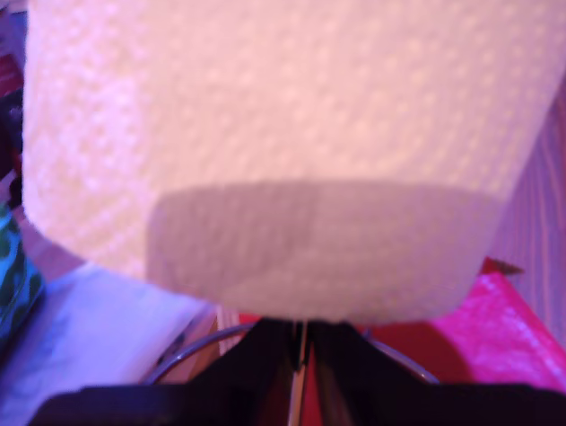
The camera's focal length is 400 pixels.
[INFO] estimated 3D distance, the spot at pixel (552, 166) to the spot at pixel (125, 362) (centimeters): 34.8
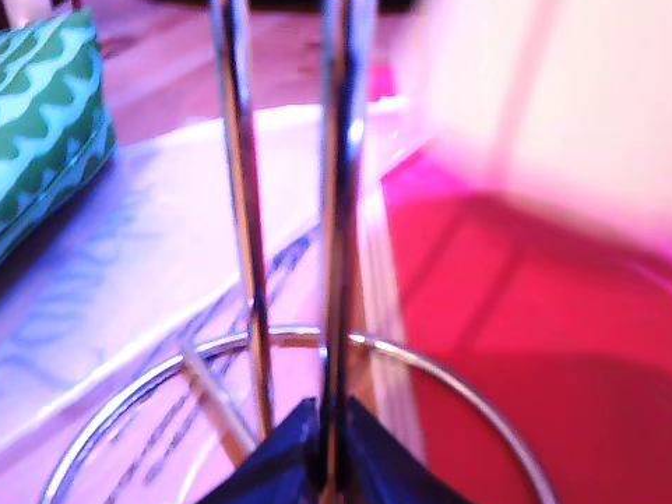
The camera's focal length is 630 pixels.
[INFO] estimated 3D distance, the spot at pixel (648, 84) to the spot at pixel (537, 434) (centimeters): 10.3
